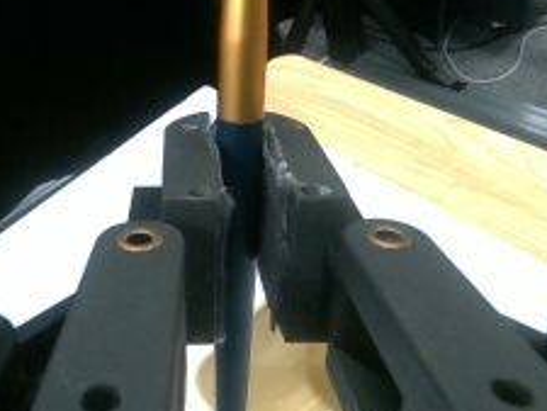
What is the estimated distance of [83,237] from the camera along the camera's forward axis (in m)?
0.434

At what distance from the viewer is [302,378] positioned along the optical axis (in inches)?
11.98

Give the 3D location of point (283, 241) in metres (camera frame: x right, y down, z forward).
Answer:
(0.001, 0.006, 0.087)

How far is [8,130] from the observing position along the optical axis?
2.156 feet

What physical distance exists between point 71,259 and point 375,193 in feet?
0.806

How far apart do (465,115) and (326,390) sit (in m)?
1.212

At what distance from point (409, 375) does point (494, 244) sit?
0.320 meters

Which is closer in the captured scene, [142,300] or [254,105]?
[142,300]

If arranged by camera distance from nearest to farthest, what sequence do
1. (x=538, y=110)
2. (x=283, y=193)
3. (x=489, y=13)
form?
(x=283, y=193) < (x=538, y=110) < (x=489, y=13)

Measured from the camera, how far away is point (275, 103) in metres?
0.519

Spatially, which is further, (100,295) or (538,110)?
(538,110)

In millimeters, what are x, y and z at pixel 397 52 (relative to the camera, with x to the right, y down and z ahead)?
(357, -451, 1596)

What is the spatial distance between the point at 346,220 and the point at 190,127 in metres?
0.041

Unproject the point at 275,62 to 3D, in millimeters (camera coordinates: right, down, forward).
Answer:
(1, -154, 565)

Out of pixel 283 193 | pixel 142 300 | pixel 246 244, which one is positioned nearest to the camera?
pixel 142 300

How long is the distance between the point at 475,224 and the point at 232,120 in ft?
1.064

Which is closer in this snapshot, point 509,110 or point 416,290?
point 416,290

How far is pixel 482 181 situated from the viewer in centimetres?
41.4

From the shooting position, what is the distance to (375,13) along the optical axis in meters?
1.434

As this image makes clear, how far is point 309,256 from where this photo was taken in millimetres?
87

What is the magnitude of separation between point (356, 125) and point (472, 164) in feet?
0.332

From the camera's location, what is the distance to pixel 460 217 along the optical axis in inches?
15.59

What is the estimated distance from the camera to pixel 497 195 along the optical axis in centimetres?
40.3
